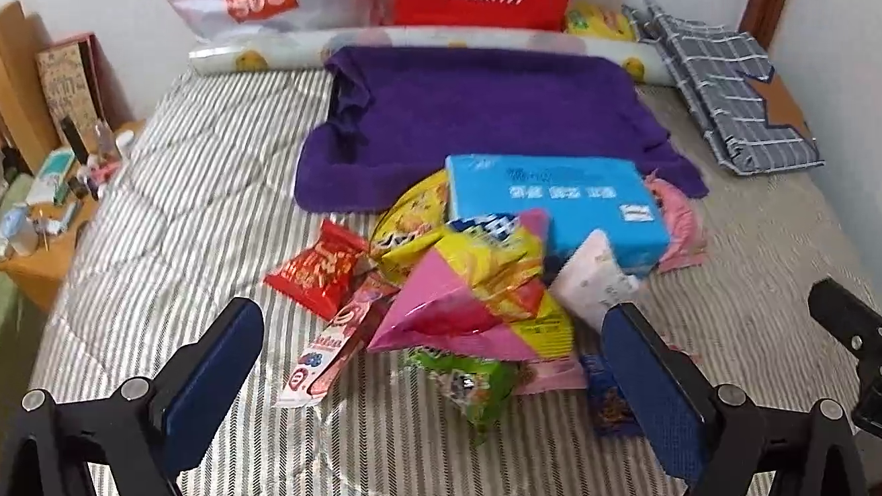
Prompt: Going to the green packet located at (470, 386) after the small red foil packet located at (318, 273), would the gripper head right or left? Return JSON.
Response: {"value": "right"}

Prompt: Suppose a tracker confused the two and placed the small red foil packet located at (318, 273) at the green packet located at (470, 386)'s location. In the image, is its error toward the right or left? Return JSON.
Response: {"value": "right"}

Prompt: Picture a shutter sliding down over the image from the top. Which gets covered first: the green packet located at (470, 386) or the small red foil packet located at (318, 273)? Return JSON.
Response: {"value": "the small red foil packet"}

